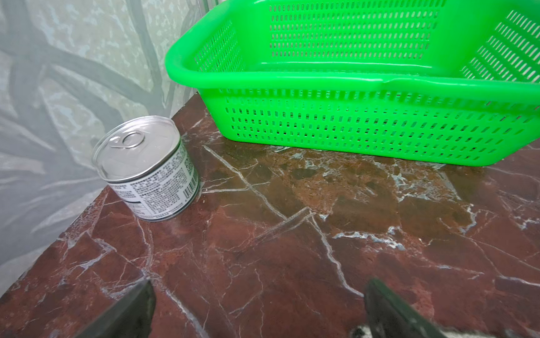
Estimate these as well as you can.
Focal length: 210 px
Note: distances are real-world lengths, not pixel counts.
Any idea how far point 440,328 is from point 455,21? -> Looks like 353 mm.
Any idea how far point 129,225 is from point 19,269? -> Looks like 133 mm.
Any idea how far point 434,108 is from point 14,10? -> Looks like 360 mm.
How much distance separates the camera from point 91,293? -> Close to 159 mm.
How far into the scene is point 434,108, counting from the camera? -> 168 mm from the camera.
What's the camera depth reading for point 19,269? -> Looks like 202 mm.
Is point 455,21 nearer to the camera than point 129,225, or the other way round? -> Point 129,225, it seems.
